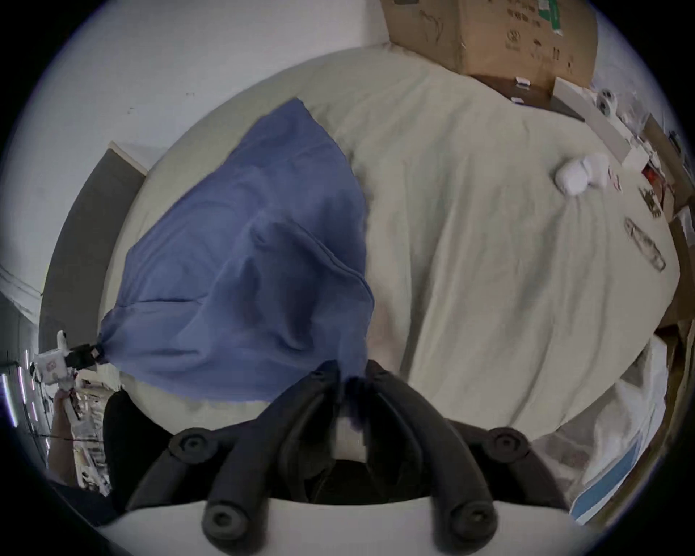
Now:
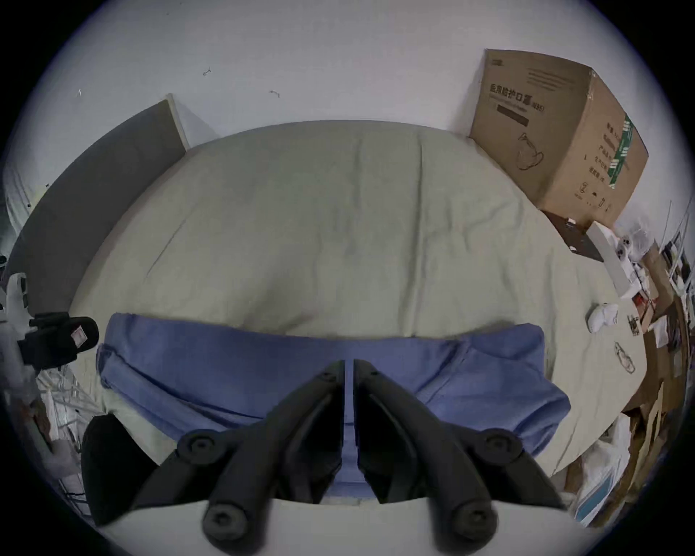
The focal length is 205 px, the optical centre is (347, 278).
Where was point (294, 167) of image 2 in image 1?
[202, 149]
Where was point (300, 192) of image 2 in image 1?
[200, 168]
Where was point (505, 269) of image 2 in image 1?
[367, 137]
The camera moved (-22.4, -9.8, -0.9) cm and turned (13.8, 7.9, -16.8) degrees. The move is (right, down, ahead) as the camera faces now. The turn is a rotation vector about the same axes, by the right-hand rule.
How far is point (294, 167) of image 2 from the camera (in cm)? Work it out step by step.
Same point in image 1: (202, 149)
Lens distortion: too large to triangulate
Depth by eye ≈ 45.3 cm
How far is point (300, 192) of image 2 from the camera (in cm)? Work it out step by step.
Same point in image 1: (200, 168)
Lens distortion: too large to triangulate
Depth by eye ≈ 38.3 cm
